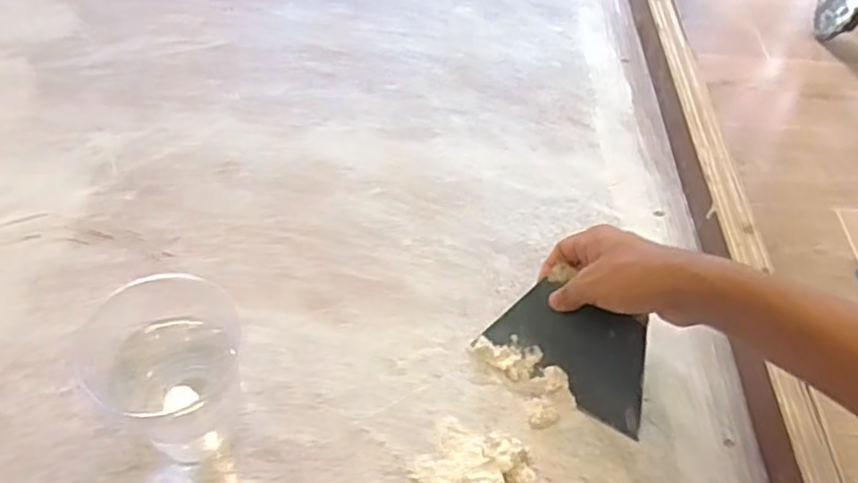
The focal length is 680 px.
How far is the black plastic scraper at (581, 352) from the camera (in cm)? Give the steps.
Endpoints: (481, 332), (640, 424)
Physical size ≈ 14.6 cm
Size in pixels = √((640 - 481)² + (424 - 332)²) = 184 px
Distance from the camera = focal length · physical size / size in pixels = 680 · 14.6 / 184 = 54.0 cm
